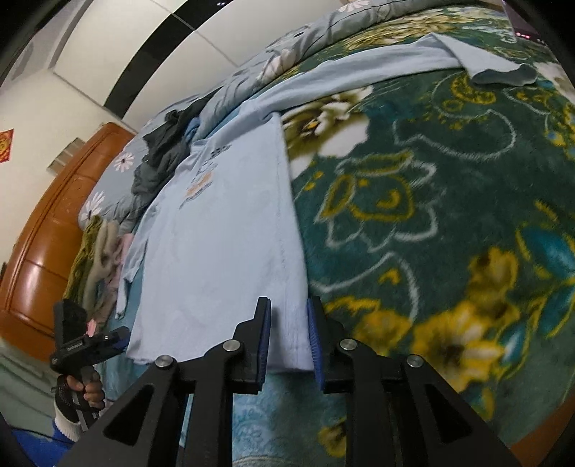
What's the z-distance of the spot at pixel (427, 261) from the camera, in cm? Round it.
9
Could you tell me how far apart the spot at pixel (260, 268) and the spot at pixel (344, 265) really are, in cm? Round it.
6
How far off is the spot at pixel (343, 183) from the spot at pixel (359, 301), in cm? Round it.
8
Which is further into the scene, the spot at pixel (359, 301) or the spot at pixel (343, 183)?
spot at pixel (343, 183)
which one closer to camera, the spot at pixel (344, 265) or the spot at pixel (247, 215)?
spot at pixel (344, 265)
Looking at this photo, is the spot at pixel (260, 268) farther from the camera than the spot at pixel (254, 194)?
no
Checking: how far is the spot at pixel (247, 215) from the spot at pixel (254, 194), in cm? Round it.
2
